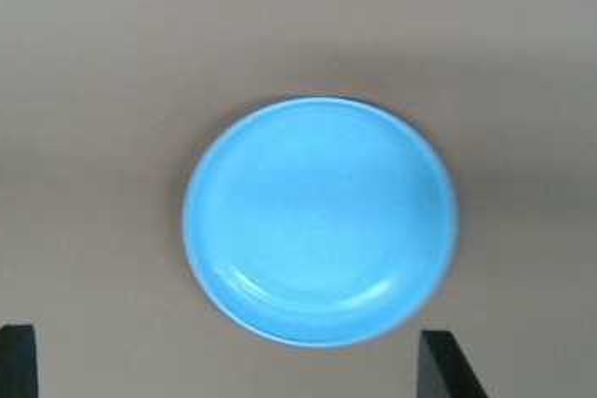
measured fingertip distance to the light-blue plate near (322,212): 33.5cm.
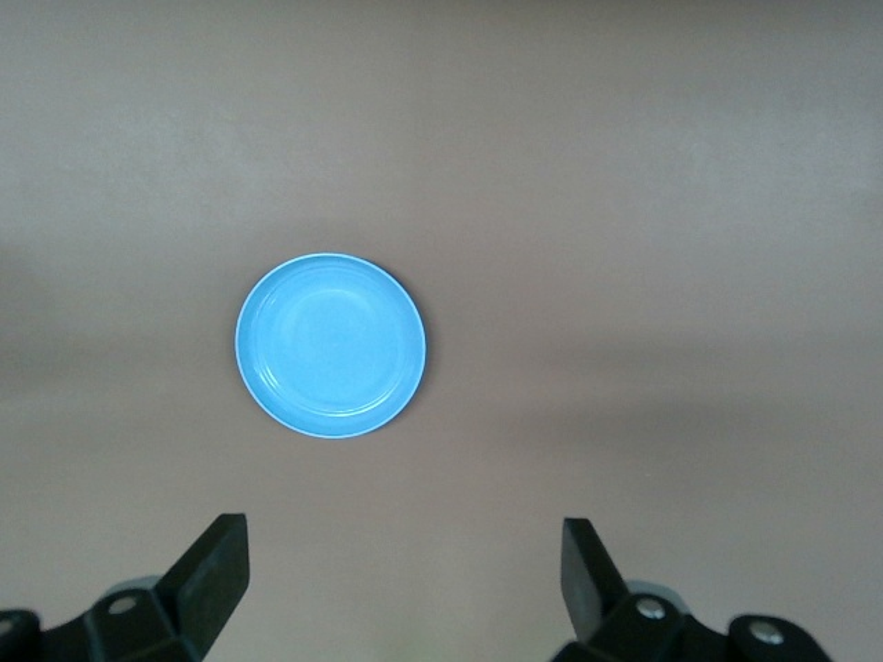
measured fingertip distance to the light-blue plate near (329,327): 42.8cm.
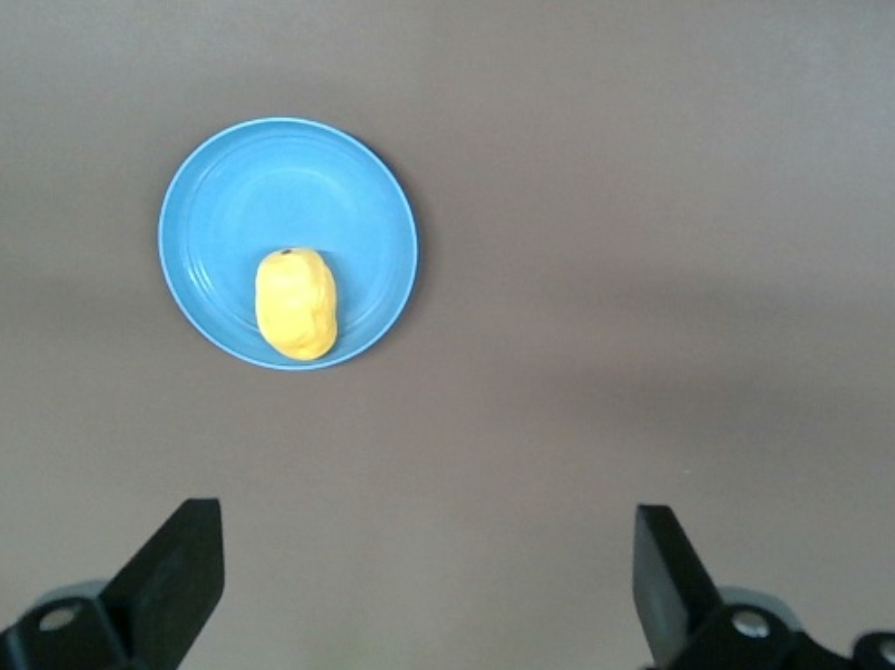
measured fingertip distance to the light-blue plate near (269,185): 42.9cm.
